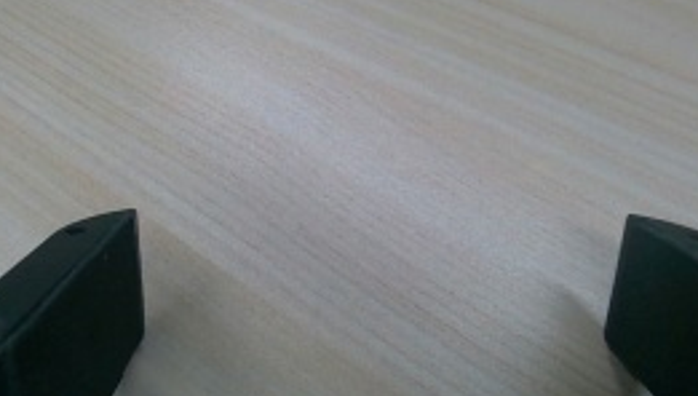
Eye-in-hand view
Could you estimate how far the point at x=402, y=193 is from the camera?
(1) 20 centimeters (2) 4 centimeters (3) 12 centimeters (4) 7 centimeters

(3)

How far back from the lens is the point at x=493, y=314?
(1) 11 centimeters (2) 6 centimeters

(1)

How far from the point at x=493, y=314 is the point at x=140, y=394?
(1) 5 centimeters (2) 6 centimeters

(2)

